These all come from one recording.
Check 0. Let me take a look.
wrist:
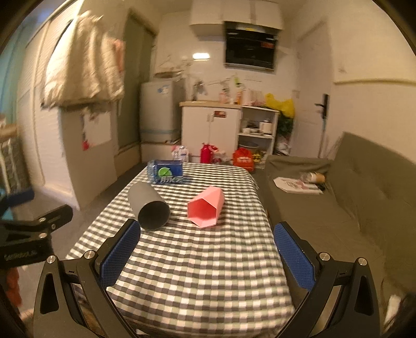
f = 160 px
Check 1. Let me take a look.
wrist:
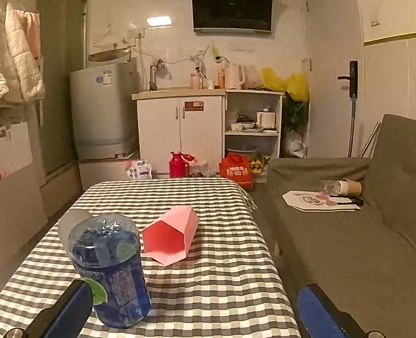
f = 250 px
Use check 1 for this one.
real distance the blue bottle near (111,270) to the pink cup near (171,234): 15.2 centimetres
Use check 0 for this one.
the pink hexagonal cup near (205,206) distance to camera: 32.8 centimetres
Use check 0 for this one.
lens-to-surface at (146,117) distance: 183.1 centimetres
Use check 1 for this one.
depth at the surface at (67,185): 179.4 centimetres
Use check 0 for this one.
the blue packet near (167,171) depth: 46.0 centimetres
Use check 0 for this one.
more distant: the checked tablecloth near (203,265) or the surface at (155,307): the checked tablecloth near (203,265)
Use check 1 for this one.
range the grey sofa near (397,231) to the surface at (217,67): 199.6 centimetres
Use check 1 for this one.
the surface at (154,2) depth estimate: 202.4 centimetres
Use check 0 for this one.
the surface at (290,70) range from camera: 177.1 centimetres
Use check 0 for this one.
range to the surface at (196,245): 27.2 centimetres
